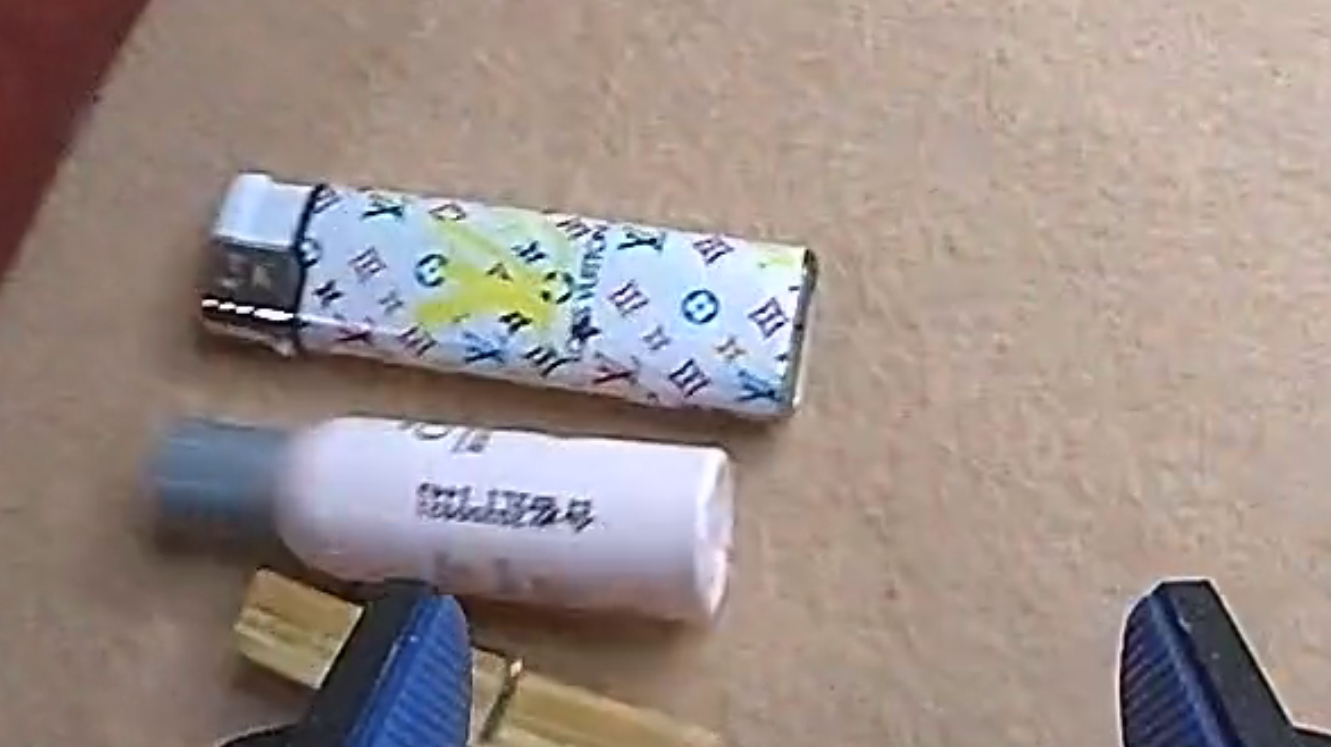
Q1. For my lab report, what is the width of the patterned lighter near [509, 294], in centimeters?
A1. I'd estimate 2.2 cm.

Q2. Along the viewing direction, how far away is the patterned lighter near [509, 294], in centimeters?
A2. It's about 17.2 cm away.

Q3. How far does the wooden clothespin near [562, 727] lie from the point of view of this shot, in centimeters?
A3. It's 15.0 cm away.

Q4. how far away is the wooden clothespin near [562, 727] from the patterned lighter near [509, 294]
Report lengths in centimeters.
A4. The distance is about 5.4 cm.

